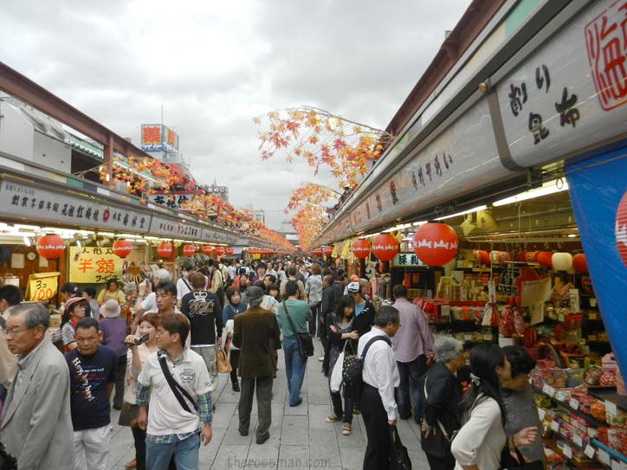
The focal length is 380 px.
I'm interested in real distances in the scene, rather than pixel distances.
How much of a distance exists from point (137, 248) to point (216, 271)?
699cm

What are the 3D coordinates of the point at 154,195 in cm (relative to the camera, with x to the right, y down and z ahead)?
(-955, -239, 2261)

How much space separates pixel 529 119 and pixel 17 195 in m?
7.72

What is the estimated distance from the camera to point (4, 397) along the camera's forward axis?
381 centimetres

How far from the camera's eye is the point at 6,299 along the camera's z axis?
19.4 ft

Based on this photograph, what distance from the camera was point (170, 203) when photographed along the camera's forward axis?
23.2 m

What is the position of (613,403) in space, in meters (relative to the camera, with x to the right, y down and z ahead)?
(2.71, 1.53, 3.40)

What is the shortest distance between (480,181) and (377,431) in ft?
9.47

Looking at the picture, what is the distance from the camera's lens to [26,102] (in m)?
8.82

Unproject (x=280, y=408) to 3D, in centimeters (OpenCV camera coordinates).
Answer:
(-59, 307, 664)

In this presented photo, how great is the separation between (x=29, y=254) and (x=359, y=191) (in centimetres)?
1023

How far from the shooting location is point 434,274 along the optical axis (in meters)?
11.3

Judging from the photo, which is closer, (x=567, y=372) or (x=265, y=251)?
(x=567, y=372)

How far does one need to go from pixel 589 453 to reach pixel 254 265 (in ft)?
83.9

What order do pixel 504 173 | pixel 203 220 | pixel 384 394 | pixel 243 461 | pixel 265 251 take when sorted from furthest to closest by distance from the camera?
pixel 265 251, pixel 203 220, pixel 243 461, pixel 384 394, pixel 504 173

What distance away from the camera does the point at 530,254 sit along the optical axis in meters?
8.90

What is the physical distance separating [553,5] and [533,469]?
10.6 ft

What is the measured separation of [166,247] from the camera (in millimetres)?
15711

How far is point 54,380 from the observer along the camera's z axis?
10.3ft

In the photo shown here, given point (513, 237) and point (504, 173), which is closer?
point (504, 173)

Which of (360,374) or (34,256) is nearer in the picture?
(360,374)

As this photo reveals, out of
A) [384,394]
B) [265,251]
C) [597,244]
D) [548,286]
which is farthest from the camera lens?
[265,251]

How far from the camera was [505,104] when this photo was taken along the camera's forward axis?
274 cm
